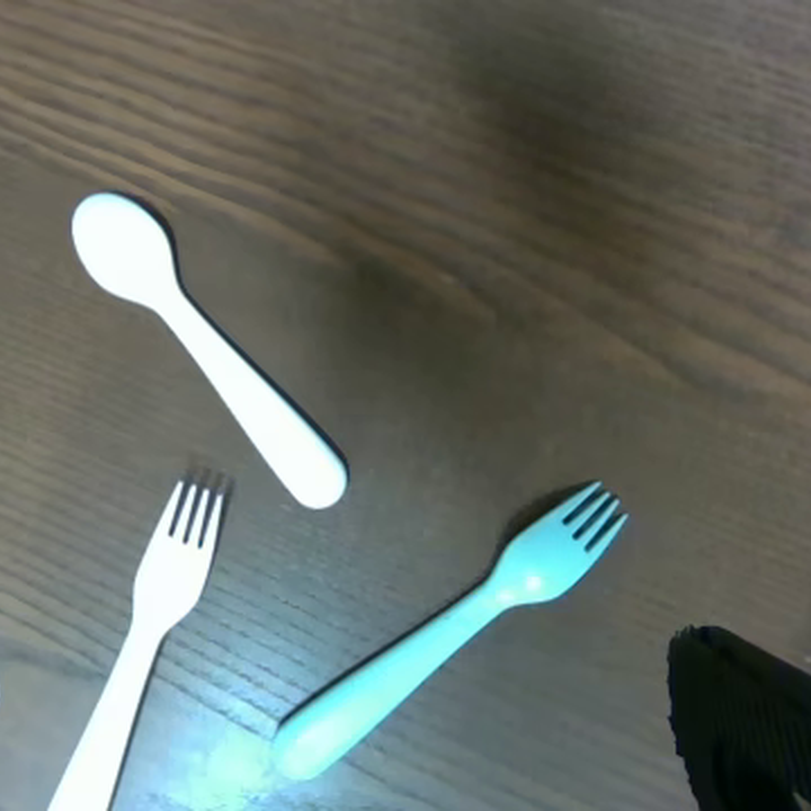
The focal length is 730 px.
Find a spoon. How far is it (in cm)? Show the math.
Location: (122, 239)
Edge pixels: (81, 201), (343, 487)
Span in pixels = √((343 − 81)² + (487 − 201)²) = 388 px
Physical span ≈ 15.8 cm
Depth = focal length × physical span ÷ span in pixels = 730 × 15.8 ÷ 388 = 29.7 cm
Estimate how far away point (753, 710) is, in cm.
7.6
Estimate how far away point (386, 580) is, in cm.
27.8
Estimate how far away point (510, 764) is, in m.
0.267
